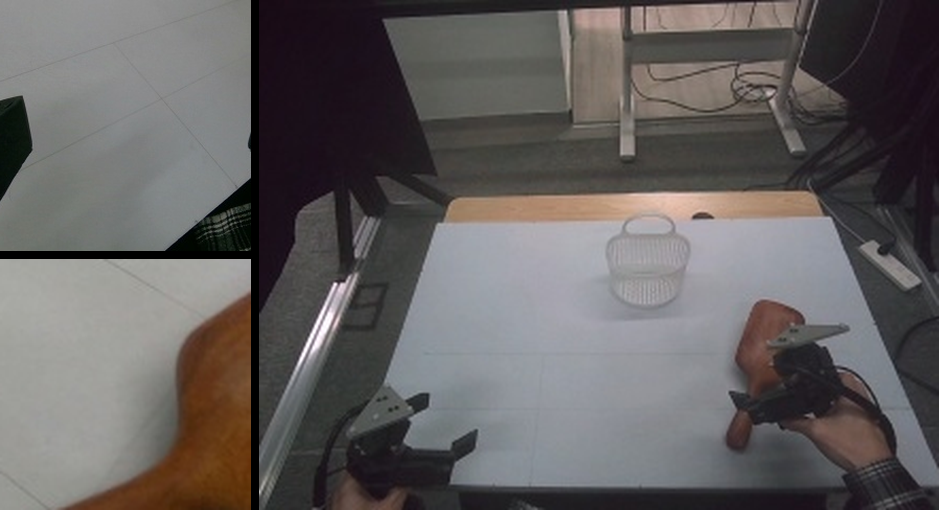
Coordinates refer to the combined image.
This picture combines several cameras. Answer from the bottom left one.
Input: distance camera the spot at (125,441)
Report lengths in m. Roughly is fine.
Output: Somewhere near 0.18 m.
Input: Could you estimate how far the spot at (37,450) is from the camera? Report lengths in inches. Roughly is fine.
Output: Looks like 7 in.
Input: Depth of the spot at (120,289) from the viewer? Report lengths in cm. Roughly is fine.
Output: Depth: 20 cm.
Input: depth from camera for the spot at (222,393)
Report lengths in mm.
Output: Roughly 143 mm from the viewpoint.
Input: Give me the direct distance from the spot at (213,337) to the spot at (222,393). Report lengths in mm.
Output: The distance is about 19 mm.
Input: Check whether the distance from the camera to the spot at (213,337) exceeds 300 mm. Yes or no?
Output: No.
